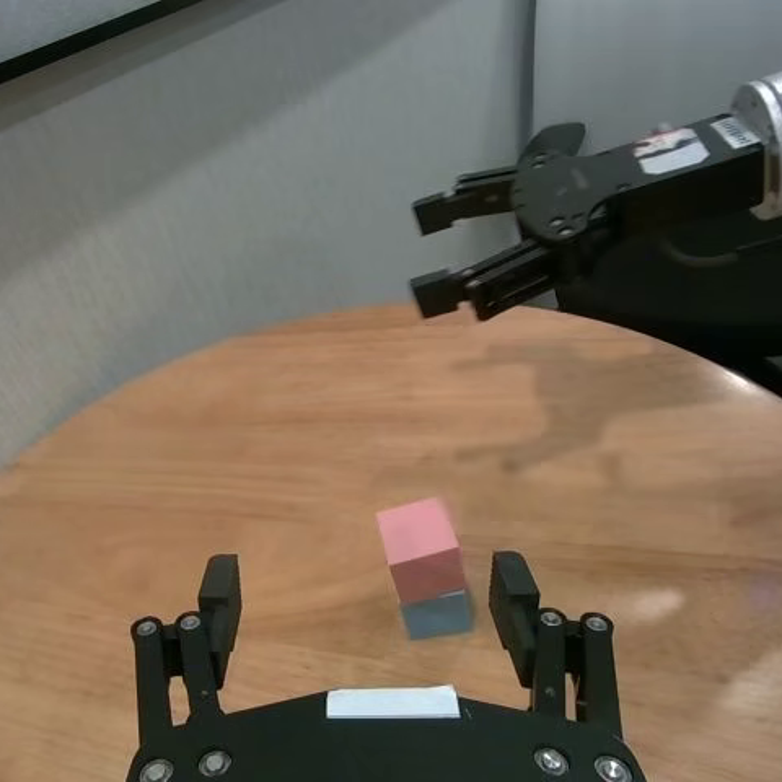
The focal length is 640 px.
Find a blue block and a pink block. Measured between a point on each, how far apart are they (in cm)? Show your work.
Blue block: at (447, 615), depth ≈ 28.7 cm
Pink block: at (421, 544), depth ≈ 26.6 cm
Offset in the image plane ≈ 3.9 cm
Depth offset = 28.7 − 26.6 = 2.1 cm
Straight-line distance = √(offset in the image plane² + depth offset²) = √(3.9² + 2.1²) = 4.4 cm
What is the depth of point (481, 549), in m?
0.328
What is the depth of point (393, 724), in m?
0.103
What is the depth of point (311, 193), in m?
0.766
